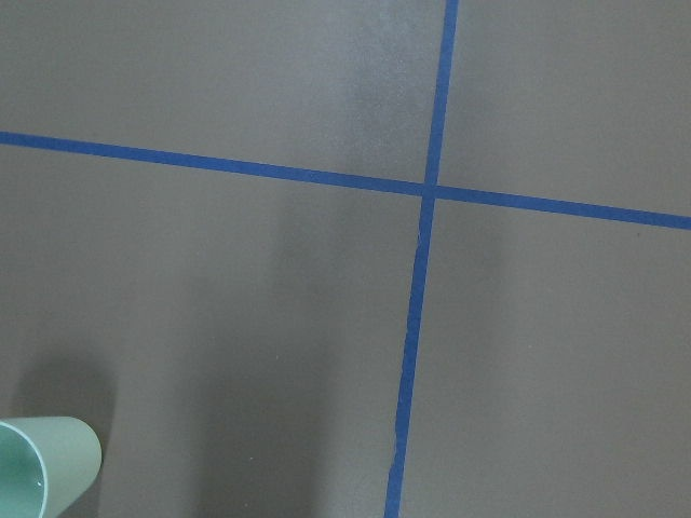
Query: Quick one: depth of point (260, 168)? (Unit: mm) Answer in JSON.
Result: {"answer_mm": 393}
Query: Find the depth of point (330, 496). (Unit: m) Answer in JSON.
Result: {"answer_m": 0.356}
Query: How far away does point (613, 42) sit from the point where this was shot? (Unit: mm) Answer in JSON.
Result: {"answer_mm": 404}
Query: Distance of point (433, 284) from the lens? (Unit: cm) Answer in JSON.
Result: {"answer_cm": 37.8}
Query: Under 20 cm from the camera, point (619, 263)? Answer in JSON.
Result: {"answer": false}
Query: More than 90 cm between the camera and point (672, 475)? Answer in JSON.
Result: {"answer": false}
